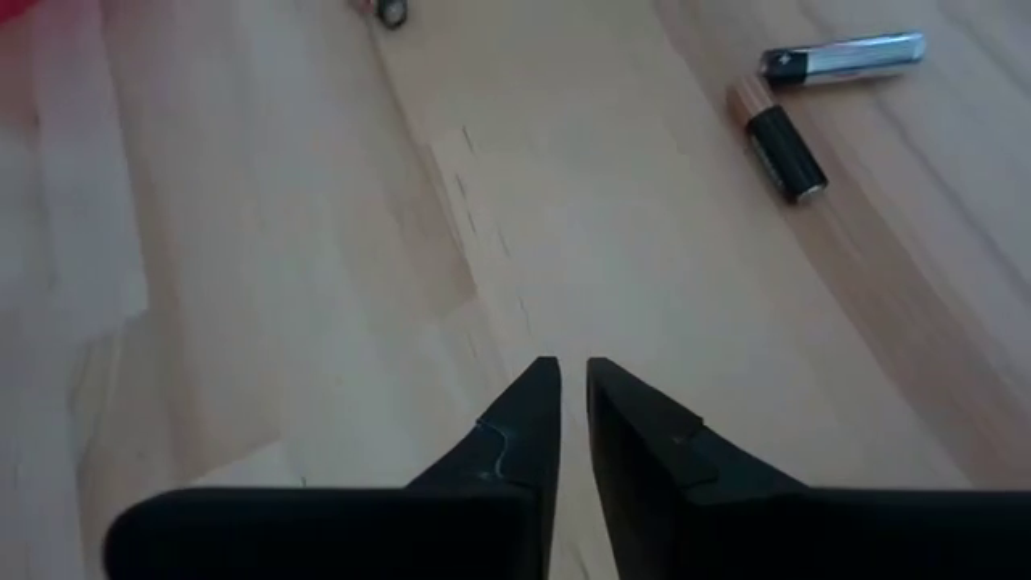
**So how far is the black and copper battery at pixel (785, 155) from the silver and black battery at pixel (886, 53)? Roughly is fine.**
approx. 5 cm

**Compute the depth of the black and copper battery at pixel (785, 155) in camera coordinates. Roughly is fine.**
approx. 17 cm

